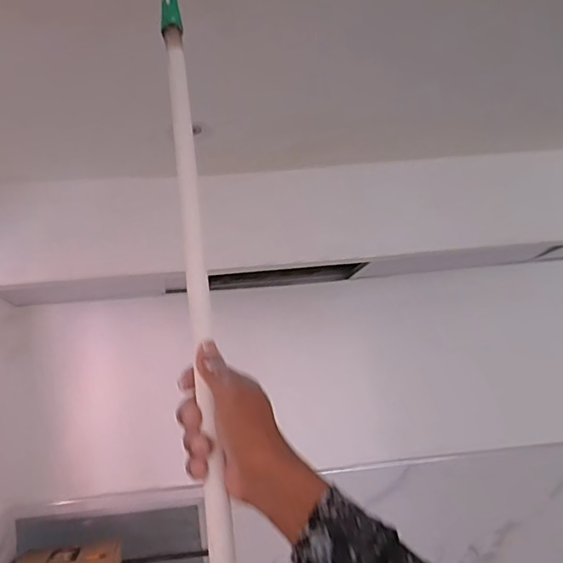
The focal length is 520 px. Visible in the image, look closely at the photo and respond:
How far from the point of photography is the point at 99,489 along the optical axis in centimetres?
147.7

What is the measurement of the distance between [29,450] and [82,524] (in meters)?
0.366

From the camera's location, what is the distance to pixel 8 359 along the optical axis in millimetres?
1373

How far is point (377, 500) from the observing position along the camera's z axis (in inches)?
72.44

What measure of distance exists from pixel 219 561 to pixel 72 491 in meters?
1.277

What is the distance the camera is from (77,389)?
1498 millimetres

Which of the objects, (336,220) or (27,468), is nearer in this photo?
(27,468)

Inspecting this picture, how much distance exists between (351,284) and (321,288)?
120mm

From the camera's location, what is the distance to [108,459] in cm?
150.0

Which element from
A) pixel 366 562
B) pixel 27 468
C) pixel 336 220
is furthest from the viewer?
pixel 336 220

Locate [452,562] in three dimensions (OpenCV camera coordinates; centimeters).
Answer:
(52.6, 89.6, 176.5)

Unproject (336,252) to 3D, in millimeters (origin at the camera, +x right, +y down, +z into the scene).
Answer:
(183, -104, 1902)

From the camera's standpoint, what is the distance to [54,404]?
1466mm

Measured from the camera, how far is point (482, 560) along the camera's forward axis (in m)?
1.783

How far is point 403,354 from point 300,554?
5.294 ft

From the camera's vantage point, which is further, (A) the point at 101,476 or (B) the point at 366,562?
(A) the point at 101,476

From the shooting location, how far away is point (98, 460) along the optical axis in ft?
4.886

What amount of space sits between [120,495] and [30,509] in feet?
0.851

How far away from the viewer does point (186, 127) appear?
53.4 cm

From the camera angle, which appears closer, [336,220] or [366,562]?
[366,562]

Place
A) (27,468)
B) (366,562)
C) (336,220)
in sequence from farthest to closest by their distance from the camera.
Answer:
(336,220) → (27,468) → (366,562)

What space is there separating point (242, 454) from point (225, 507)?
0.168 feet

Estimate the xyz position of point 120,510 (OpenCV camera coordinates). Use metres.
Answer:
(-0.487, 0.688, 1.492)
